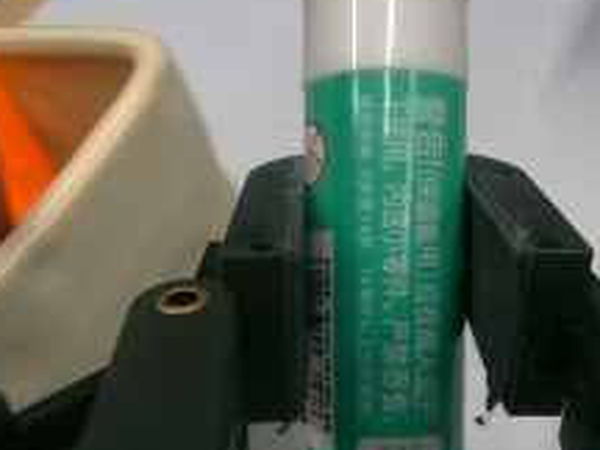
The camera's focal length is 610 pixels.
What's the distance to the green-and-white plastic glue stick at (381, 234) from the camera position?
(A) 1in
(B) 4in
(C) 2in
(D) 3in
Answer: (B) 4in
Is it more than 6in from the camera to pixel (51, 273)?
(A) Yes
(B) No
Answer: (B) No
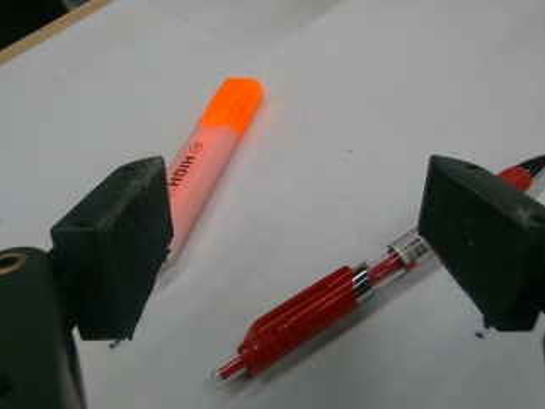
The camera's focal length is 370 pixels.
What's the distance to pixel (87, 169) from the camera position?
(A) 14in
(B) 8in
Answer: (B) 8in
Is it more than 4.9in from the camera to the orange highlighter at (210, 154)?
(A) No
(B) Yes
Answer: (B) Yes
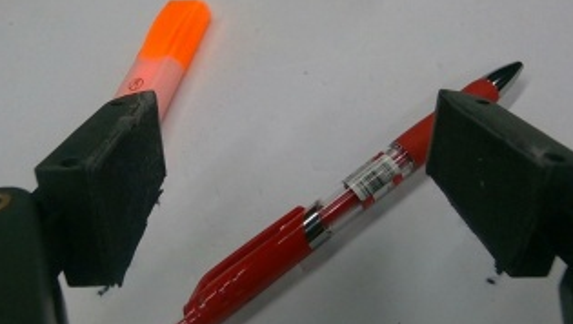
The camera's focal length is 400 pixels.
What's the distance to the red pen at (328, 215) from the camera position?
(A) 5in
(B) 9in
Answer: (A) 5in
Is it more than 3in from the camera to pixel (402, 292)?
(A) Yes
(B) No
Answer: (A) Yes
